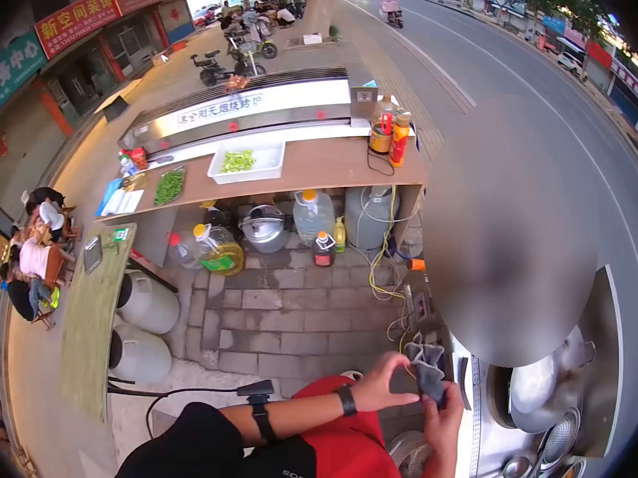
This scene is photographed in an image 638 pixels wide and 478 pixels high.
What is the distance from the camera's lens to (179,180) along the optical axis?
1.023 meters

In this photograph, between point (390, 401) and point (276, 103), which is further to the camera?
point (276, 103)

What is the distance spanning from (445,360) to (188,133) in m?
1.549

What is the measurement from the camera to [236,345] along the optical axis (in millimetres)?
1385

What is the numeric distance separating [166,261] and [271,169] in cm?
123.8

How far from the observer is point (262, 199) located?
1621 millimetres

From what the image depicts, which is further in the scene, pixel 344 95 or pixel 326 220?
pixel 326 220

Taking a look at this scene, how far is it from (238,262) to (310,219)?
57.8cm

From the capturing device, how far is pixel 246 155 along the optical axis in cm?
108.5

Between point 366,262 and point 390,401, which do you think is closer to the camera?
point 390,401

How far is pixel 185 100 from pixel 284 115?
623mm

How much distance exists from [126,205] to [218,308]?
0.911 metres

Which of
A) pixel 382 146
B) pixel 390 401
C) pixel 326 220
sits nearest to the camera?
pixel 390 401

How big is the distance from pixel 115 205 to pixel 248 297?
1.031 m

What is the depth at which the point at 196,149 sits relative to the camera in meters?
1.103

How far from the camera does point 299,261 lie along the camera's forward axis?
168.6 cm

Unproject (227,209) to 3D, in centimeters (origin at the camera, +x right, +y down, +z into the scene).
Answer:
(-62.0, -20.1, 157.5)

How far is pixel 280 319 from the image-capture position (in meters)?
1.459

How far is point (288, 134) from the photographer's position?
1.088 m

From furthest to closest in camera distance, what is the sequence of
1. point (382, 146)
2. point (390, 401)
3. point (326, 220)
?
point (326, 220) > point (382, 146) > point (390, 401)

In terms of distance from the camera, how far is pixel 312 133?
1.083 meters

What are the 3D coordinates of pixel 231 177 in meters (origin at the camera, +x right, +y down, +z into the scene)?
(-0.389, -0.275, 1.022)

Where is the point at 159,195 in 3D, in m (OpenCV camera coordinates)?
(-0.788, -0.218, 1.007)
